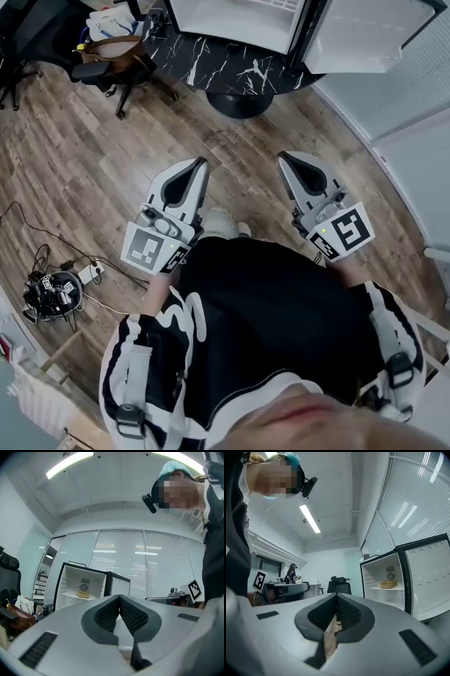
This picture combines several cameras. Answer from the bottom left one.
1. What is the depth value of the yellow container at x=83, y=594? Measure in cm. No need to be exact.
around 53 cm
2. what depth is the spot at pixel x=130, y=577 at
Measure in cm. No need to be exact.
around 105 cm
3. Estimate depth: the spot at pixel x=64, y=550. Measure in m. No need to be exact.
around 1.59 m
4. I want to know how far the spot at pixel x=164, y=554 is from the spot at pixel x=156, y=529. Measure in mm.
around 742 mm
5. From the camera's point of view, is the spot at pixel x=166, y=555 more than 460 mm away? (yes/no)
yes
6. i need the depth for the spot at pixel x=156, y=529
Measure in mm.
around 1348 mm
